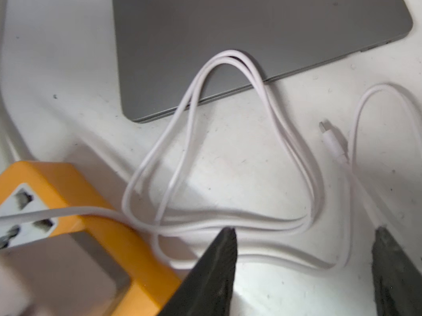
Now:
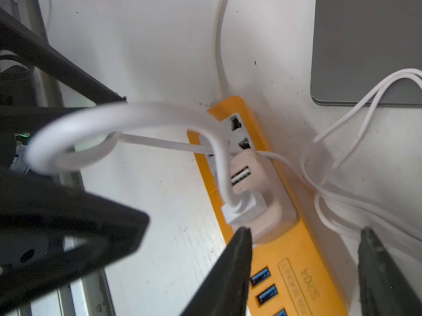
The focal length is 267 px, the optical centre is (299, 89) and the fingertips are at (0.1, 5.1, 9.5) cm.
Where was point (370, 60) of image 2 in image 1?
[185, 53]
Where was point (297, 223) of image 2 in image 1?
[126, 290]
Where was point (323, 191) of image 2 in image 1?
[158, 229]
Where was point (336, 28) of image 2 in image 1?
[142, 26]
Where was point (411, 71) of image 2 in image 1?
[225, 55]
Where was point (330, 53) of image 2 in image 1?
[140, 58]
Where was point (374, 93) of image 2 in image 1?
[191, 92]
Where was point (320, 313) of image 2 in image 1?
out of view
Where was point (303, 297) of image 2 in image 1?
out of view
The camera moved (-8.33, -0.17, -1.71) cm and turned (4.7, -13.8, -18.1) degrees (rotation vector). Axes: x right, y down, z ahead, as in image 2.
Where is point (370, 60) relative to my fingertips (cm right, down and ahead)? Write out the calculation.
In image 1: (185, 53)
Lens distortion: small
With the camera's turn undone = (185, 53) rotated by (-4.7, 13.8, 18.1) degrees = (267, 55)
Parallax in x = 267 - 370 = -103 px
Pixels from centre = 267 - 299 = -32 px
Depth = (focal length * move right - pixels from centre * move ahead) / parallax = (267 * (-8.33) - (-32) * (-1.71)) / (-103) = (-2224.11 - 54.72) / (-103) = -2278.83 / (-103) = 22.1 cm
Right of the camera ≈ 5.9 cm
Down from the camera ≈ -2.2 cm
From the fingertips = (right, down, depth) - fingertips = (5.9, -2.2, 22.1) - (0.1, 5.1, 9.5) = (5.8, -7.3, 12.6) cm
Is that point where the fingertips would close? no
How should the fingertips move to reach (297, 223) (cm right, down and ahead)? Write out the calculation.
In image 1: (126, 290)
Lens distortion: small
With the camera's turn undone = (126, 290) rotated by (-4.7, 13.8, 18.1) degrees = (149, 244)
Parallax in x = 149 - 297 = -148 px
Pixels from centre = 149 - 299 = -150 px
Depth = (focal length * move right - pixels from centre * move ahead) / parallax = (267 * (-8.33) - (-150) * (-1.71)) / (-148) = (-2224.11 - 256.5) / (-148) = -2480.61 / (-148) = 16.8 cm
Right of the camera ≈ -0.1 cm
Down from the camera ≈ 7.8 cm
From the fingertips = (right, down, depth) - fingertips = (-0.1, 7.8, 16.8) - (0.1, 5.1, 9.5) = (-0.2, 2.7, 7.3) cm
Is that point where the fingertips would close? no
